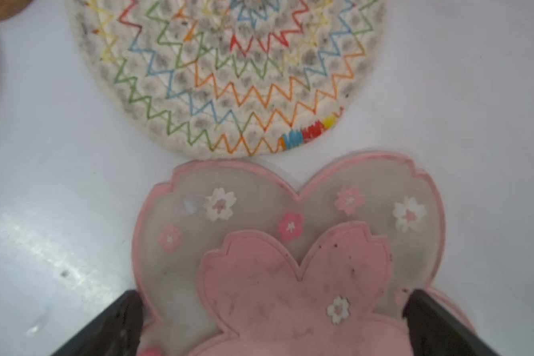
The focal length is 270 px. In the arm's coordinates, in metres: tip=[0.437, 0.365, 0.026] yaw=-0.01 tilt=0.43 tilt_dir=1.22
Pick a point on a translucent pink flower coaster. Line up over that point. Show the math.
Translucent pink flower coaster: pixel (278, 274)
Going straight down, the gripper lands at: (265, 292)
Error right in the picture ≈ 0.005 m
Error up in the picture ≈ 0.006 m
Picture right, in the arm's axes = (cos(yaw), sin(yaw)) = (cos(-0.01), sin(-0.01)) = (1.000, -0.010)
Picture up, in the arm's axes = (-sin(yaw), cos(yaw)) = (0.010, 1.000)
Move = error right × picture right + error up × picture up = 0.005 × (1.000, -0.010) + 0.006 × (0.010, 1.000) = (0.005, 0.006) m
Target = tip + move = (0.437, 0.365) + (0.005, 0.006) = (0.442, 0.371) m
Distance to move = √(0.005² + 0.006²) = 0.008 m
Lined up before the move (within 0.02 m)? 0.008 < 0.02, so yes
